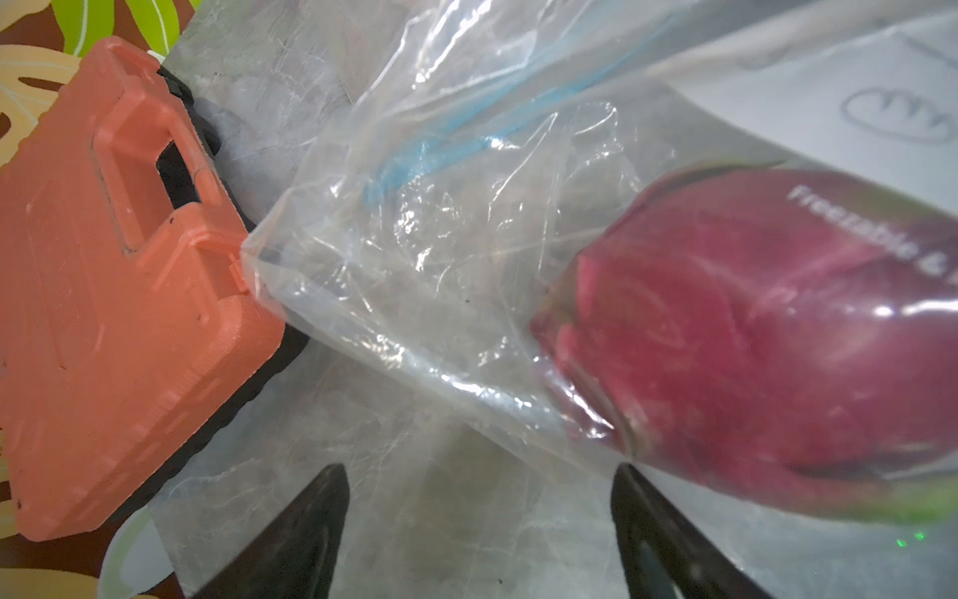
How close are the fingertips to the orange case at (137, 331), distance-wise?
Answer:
around 20.4 cm
